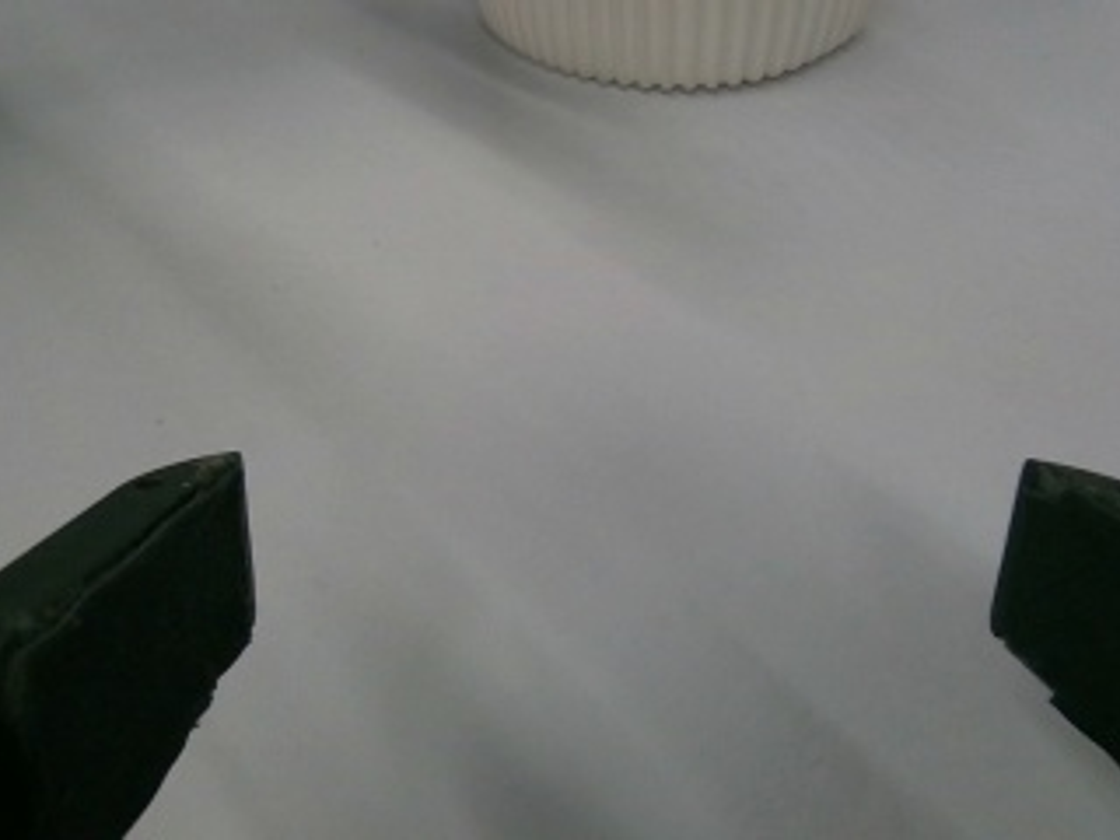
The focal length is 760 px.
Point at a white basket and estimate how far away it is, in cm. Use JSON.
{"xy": [631, 43], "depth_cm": 23.3}
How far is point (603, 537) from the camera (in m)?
0.143
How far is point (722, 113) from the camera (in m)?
0.235
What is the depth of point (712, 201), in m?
0.207
